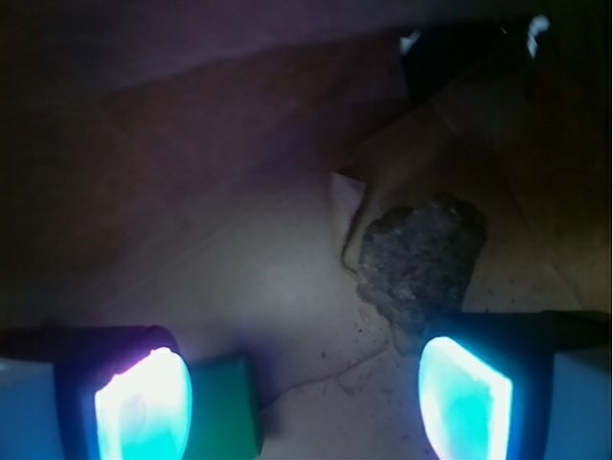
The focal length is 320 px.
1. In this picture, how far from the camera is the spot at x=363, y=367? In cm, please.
9.9 centimetres
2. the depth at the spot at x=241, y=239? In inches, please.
4.4 inches
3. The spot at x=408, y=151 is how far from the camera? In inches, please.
4.1 inches
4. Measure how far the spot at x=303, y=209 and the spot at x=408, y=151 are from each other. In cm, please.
4.0 centimetres
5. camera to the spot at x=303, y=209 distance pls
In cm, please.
11.1 centimetres
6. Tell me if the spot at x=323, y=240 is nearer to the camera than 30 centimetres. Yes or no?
yes
